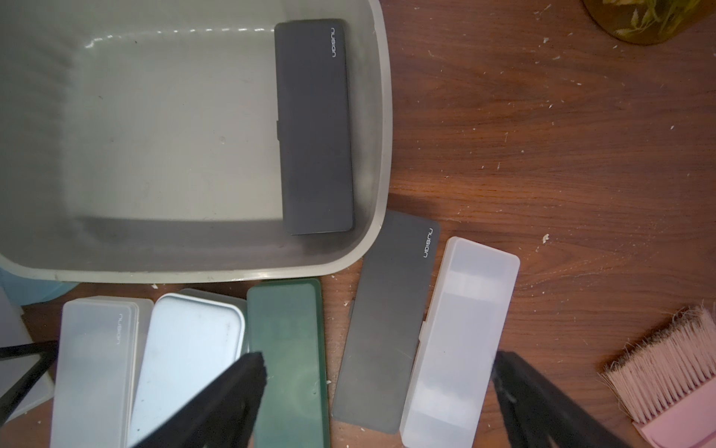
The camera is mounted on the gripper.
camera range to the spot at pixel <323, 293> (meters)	0.272
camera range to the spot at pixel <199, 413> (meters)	0.063
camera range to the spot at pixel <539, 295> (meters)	0.273
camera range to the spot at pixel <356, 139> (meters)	0.257
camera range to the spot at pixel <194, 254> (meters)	0.269
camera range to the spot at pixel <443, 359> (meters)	0.244
